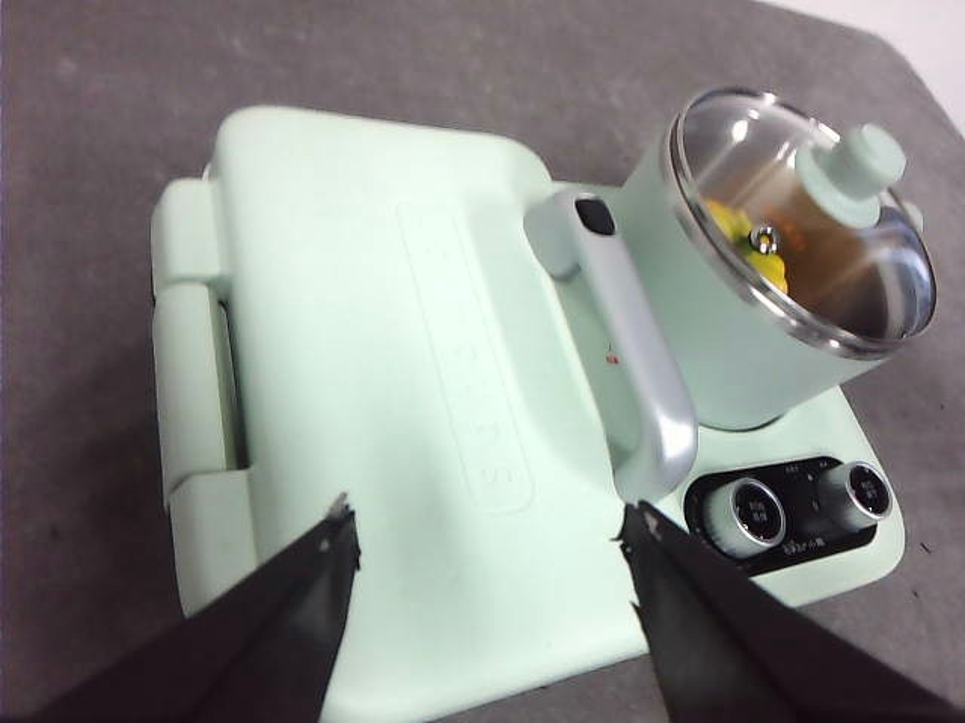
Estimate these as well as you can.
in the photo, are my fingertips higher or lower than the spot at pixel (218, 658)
Higher.
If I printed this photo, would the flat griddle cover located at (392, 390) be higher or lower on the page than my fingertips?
Higher.
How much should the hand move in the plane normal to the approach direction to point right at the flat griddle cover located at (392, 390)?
Left by 0.038 meters, then down by 0.028 meters.
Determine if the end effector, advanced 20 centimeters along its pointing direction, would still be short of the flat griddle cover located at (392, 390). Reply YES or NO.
NO.
